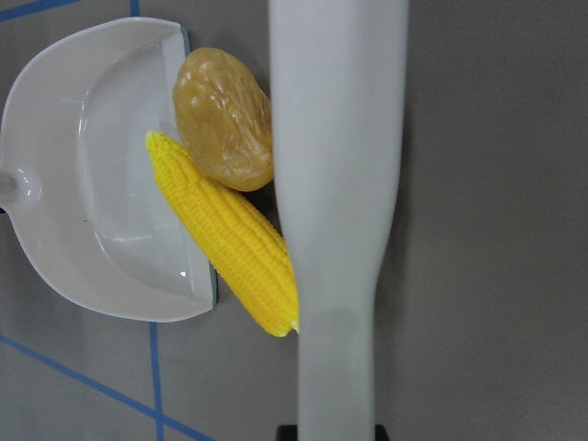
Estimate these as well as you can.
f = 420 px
For this image, determine the depth of the point at (395, 428). Give it in m.
Answer:
0.287 m
I need to know: is the point at (267, 134) nearer the camera than the point at (513, 26) is?
Answer:
No
Work out which of the point at (546, 339) and the point at (403, 311) is closer to the camera.
Answer:
The point at (546, 339)
Is the point at (473, 319) in front of the point at (190, 419), as seen from the camera?
Answer:
Yes
Kindly provide the distance between the point at (267, 134) and the point at (473, 319). Give it in m.
Answer:
0.169 m
distance the point at (403, 311) and the point at (513, 26)
Give it in m.
Answer:
0.171 m
Please compute the straight-line distance between the point at (546, 339) and the point at (395, 428). Give it in m.
Answer:
0.117 m
